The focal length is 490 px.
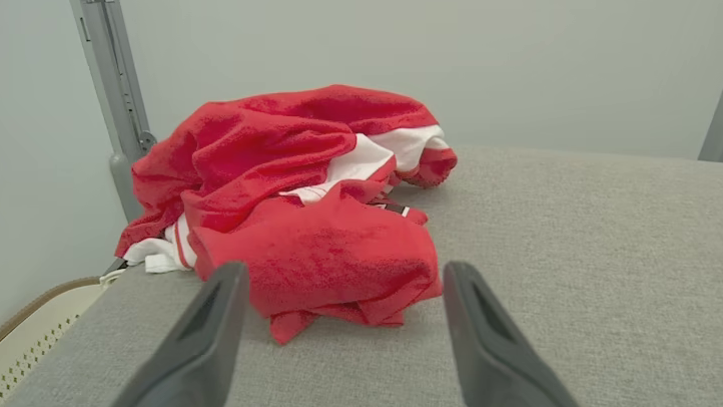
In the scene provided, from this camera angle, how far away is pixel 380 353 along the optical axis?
0.273m

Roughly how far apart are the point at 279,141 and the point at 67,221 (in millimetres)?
562

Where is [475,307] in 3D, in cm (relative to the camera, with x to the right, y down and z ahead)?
(2.1, 1.9, 9.0)

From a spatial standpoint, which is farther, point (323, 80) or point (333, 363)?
point (323, 80)

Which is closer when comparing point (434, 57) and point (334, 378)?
point (334, 378)

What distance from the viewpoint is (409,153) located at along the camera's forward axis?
37.1 cm

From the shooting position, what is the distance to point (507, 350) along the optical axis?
0.259ft

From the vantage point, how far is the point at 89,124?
0.780 metres

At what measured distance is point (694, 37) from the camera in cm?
72.8

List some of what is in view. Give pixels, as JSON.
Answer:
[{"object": "garment", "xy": [300, 208]}]

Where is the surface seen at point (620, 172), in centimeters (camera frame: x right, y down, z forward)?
(24.0, -2.7, 47.3)

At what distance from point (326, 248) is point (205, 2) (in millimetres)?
728

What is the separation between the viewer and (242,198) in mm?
317

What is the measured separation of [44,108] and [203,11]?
310 millimetres

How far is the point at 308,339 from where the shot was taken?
0.283 meters

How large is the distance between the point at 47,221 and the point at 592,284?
698mm

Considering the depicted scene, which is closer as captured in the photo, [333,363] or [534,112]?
[333,363]

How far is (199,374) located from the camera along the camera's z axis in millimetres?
74
